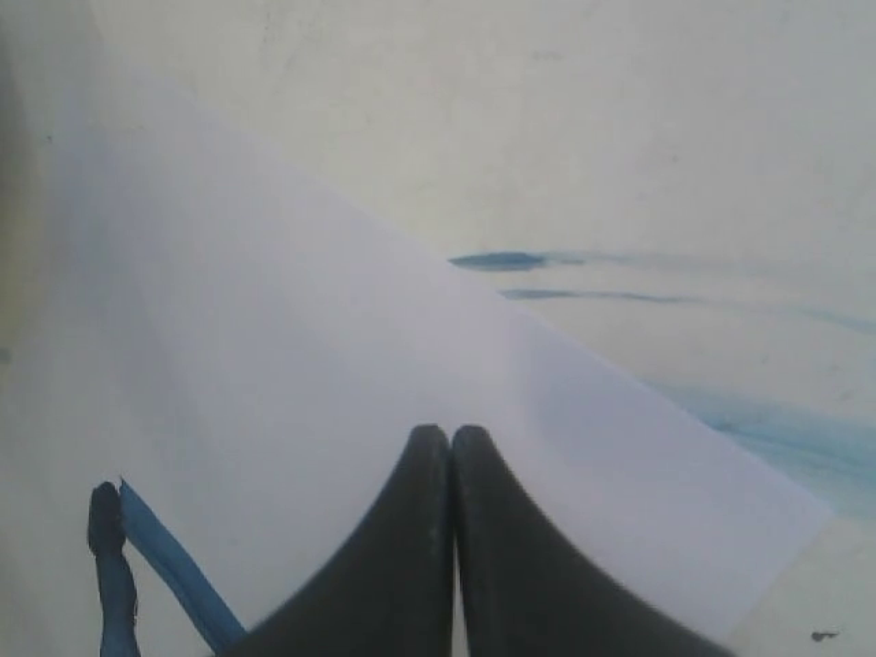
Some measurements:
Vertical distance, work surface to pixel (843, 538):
0 centimeters
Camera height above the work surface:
11 centimeters
